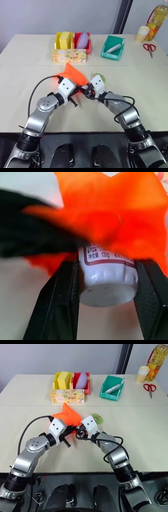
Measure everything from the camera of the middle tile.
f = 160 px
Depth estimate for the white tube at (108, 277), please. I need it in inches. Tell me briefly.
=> The white tube at (108, 277) lies at roughly 2.7 inches from the camera.
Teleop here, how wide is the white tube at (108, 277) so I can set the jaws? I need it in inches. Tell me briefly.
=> Width-wise, the white tube at (108, 277) comes in at 1.1 inches.
